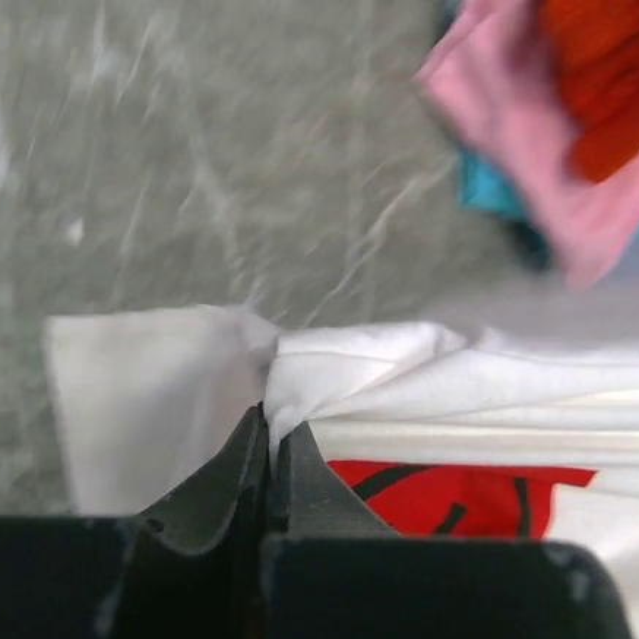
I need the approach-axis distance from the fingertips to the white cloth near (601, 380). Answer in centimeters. Looks like 1.8cm.
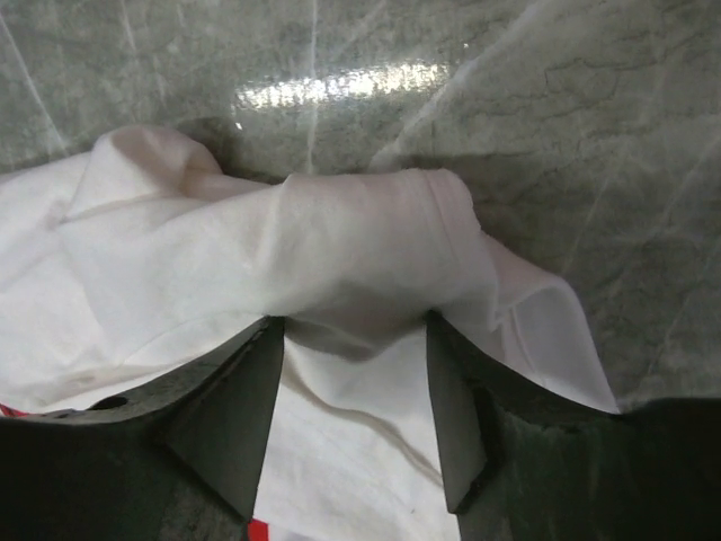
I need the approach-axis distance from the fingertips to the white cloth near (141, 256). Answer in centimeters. Looks like 1.4cm.
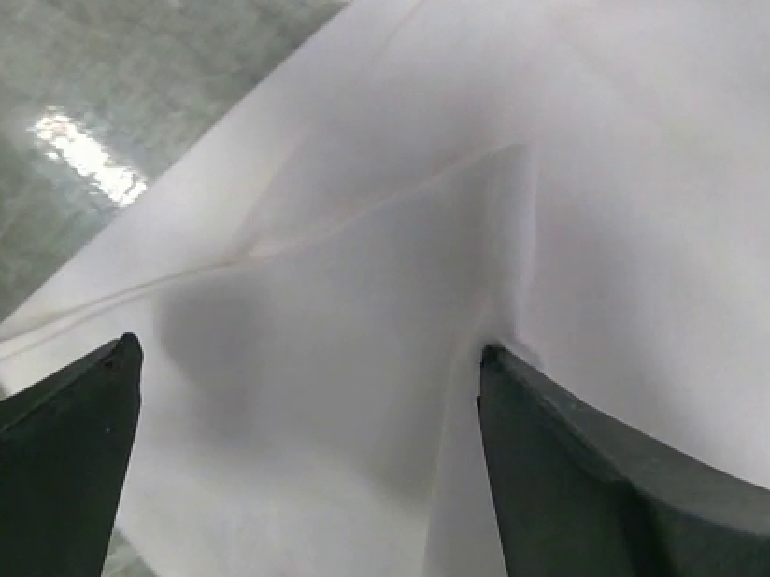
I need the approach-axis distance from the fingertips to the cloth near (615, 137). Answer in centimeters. Looks like 3.9cm.
